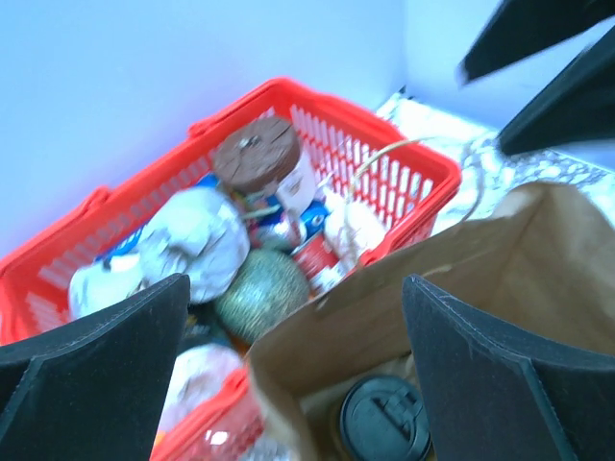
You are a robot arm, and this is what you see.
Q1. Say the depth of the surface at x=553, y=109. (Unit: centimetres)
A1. 15.3 cm

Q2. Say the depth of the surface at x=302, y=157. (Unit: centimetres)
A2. 49.9 cm

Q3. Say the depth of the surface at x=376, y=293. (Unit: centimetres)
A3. 28.8 cm

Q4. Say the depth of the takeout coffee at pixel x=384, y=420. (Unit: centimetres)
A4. 35.4 cm

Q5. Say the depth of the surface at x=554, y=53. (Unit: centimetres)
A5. 61.2 cm

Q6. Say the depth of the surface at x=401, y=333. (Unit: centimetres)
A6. 39.7 cm

